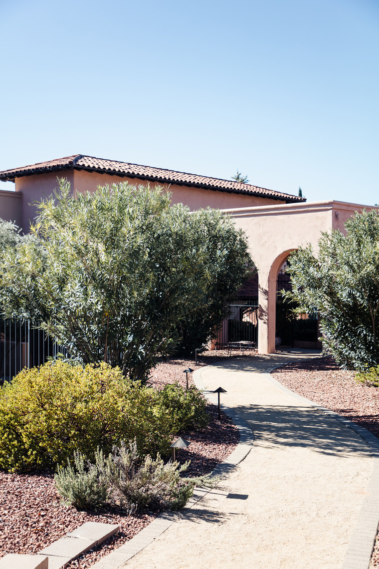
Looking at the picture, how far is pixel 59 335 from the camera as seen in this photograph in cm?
801

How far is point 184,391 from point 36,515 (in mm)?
4043

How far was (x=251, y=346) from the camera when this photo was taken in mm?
18781

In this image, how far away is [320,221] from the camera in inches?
623

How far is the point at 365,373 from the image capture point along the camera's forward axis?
1193cm

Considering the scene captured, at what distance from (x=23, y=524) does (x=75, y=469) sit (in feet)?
4.46

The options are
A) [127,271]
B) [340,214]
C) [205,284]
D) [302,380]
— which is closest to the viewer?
[127,271]

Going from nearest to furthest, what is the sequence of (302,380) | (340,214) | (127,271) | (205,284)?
1. (127,271)
2. (205,284)
3. (302,380)
4. (340,214)

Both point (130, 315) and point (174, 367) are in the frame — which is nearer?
point (130, 315)

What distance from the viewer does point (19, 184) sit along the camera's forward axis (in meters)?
23.6

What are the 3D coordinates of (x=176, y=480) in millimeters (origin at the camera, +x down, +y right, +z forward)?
(2110, -137, 5145)

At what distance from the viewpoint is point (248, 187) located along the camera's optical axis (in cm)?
2842

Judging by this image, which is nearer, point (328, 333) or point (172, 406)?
point (172, 406)

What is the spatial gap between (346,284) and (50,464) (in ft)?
27.8

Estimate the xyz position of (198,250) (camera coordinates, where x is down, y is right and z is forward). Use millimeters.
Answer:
(-568, 156, 8078)

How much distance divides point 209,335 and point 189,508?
11545 mm

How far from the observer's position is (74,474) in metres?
4.82

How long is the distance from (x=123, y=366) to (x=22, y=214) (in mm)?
17388

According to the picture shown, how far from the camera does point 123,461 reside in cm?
494

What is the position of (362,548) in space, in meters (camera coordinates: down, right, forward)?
(2.23, 1.46, 4.04)

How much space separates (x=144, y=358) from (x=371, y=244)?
21.4ft

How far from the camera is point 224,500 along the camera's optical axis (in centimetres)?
507

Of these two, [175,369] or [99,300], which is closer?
[99,300]
